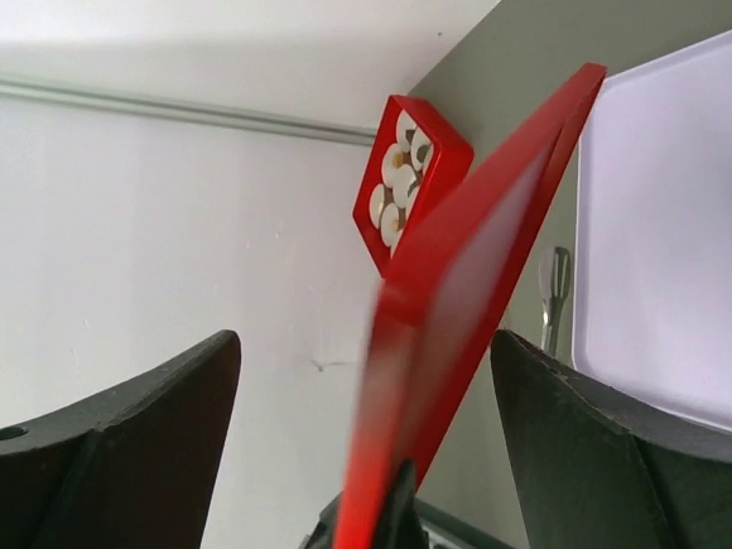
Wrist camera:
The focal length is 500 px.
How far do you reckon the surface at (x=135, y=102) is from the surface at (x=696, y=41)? 82.9cm.
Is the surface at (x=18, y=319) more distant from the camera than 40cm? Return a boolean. True
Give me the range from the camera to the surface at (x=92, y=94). 84.3cm.
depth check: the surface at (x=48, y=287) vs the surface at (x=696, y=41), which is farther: The surface at (x=48, y=287).
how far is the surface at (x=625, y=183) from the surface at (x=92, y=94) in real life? 83.9cm.
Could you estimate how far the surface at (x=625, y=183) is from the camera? 46.3cm.
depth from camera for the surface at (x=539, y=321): 56.7cm.
